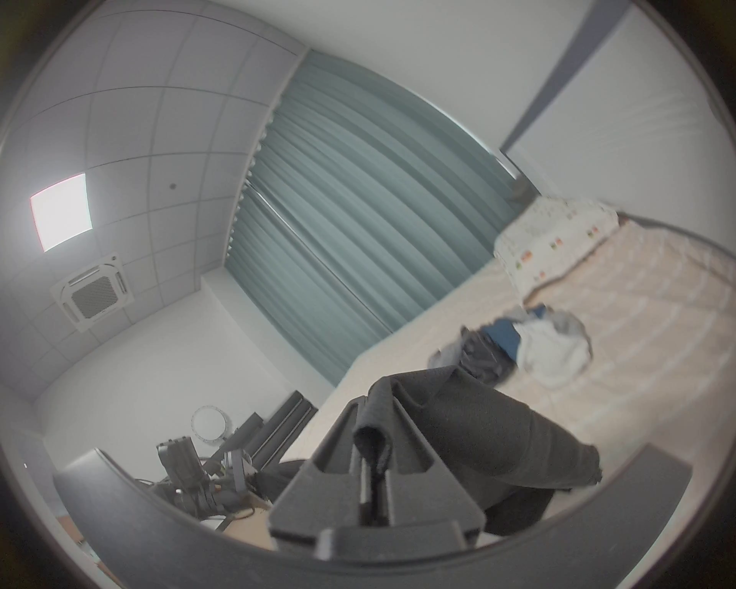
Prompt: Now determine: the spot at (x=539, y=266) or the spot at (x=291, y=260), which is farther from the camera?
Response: spot at (x=291, y=260)

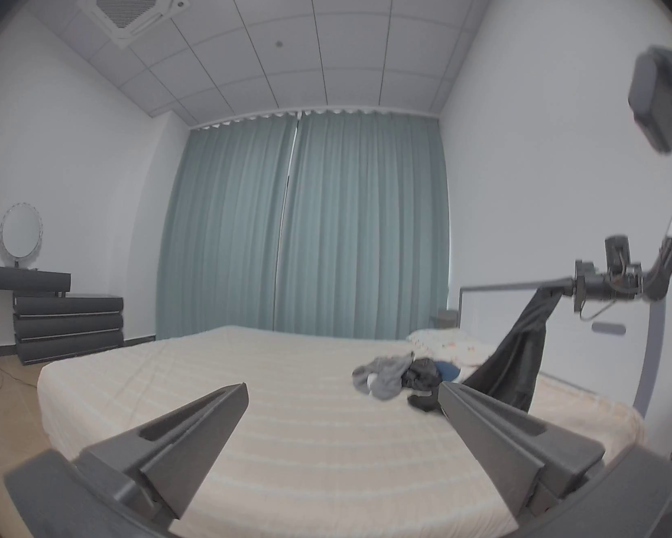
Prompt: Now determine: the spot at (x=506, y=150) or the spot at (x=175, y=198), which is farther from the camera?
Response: spot at (x=175, y=198)

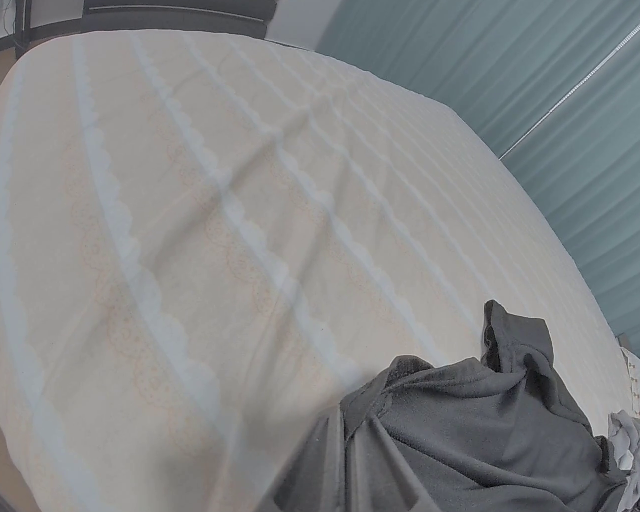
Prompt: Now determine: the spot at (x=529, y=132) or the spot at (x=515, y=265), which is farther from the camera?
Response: spot at (x=529, y=132)

